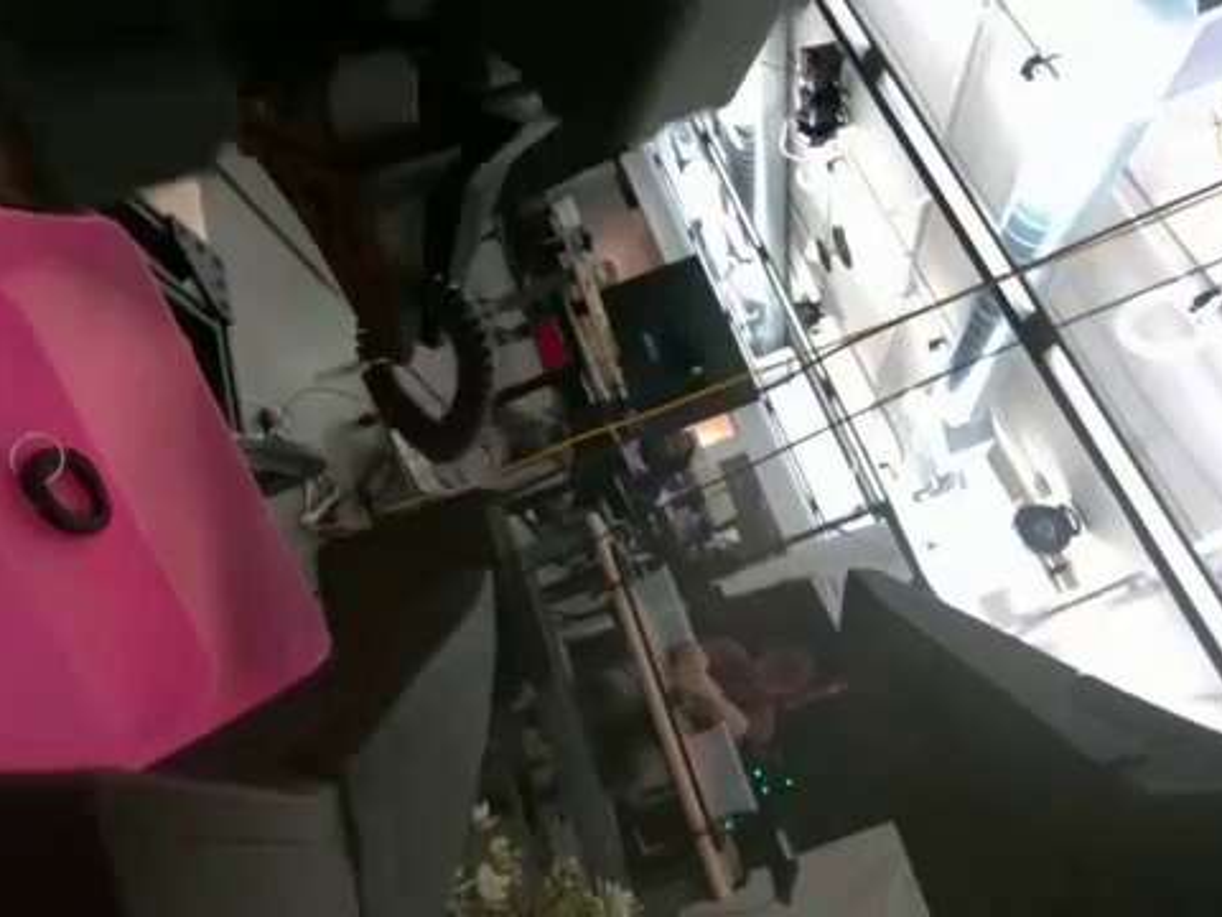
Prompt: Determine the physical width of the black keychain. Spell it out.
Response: Forty-six millimetres

